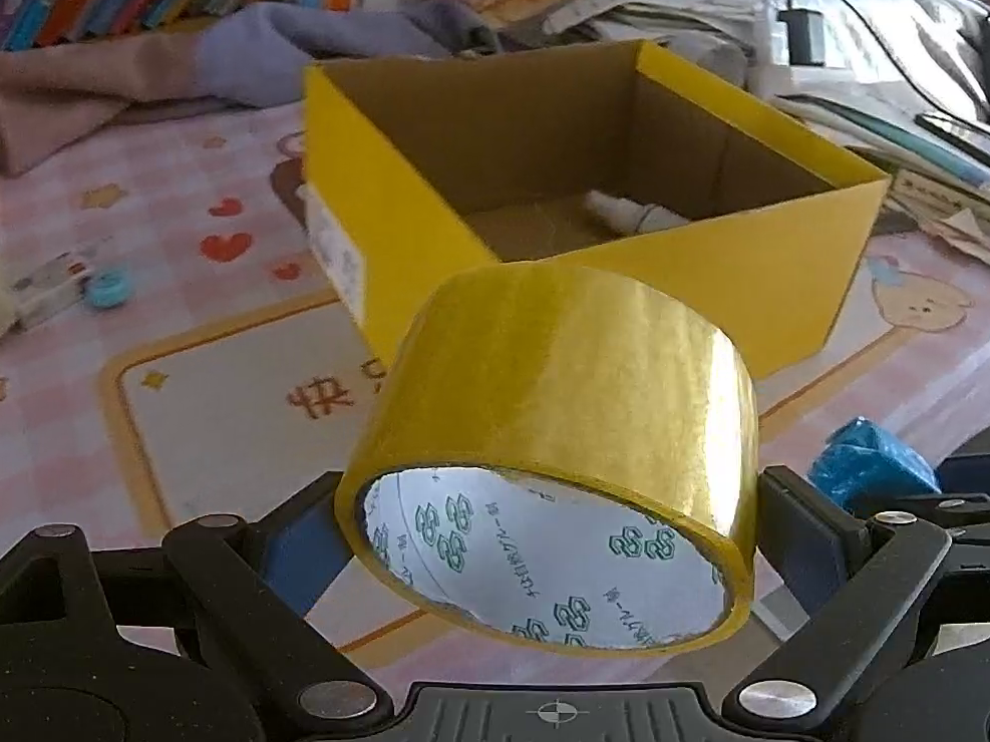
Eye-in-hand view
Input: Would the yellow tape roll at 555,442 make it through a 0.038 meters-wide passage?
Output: no
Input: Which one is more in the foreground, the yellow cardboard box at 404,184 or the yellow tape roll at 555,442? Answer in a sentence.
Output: Weighing the yellow cardboard box at 404,184 against the yellow tape roll at 555,442 for camera distance, the nearer is the yellow tape roll.
